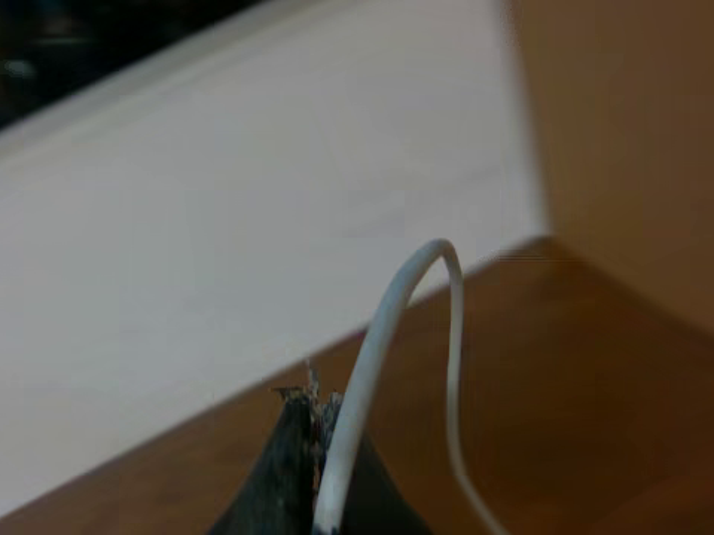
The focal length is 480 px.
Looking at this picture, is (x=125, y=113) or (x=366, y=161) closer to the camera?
(x=125, y=113)

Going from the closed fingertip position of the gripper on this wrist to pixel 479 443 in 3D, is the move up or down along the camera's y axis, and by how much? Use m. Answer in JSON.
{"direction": "down", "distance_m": 0.129}

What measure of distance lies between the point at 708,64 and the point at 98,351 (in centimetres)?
59.3

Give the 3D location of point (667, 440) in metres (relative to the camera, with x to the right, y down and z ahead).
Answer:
(0.249, 0.140, 0.417)

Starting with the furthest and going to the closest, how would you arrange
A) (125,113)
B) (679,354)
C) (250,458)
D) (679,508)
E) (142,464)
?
1. (142,464)
2. (250,458)
3. (679,354)
4. (125,113)
5. (679,508)

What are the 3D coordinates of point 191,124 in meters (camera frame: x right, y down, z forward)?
(-0.156, -0.135, 0.438)

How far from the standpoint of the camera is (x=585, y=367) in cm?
49.1

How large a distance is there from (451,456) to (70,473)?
1.510 ft

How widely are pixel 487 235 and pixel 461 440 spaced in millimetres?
272

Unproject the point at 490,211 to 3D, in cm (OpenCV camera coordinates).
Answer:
(16.3, -6.9, 61.9)

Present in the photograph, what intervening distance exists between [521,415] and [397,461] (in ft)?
0.41

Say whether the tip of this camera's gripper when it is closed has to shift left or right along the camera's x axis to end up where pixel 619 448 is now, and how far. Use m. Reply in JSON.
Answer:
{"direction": "right", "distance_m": 0.226}

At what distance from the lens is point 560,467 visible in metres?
0.42

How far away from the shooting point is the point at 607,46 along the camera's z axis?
419 millimetres

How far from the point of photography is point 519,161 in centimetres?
60.0

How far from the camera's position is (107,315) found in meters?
0.49

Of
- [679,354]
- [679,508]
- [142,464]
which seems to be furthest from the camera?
[142,464]

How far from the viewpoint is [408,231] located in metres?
0.59

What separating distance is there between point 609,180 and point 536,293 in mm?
150

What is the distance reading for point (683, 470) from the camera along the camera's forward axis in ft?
1.30

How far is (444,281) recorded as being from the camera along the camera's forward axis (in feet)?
2.12

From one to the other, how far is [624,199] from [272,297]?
0.38m

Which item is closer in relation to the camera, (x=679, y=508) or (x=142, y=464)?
(x=679, y=508)

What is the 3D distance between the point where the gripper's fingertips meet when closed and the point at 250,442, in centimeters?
48.5

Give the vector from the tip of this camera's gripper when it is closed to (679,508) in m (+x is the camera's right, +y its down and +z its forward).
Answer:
(0.244, 0.143, 0.285)

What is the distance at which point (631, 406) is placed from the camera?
0.45m

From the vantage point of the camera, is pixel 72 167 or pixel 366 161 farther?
pixel 366 161
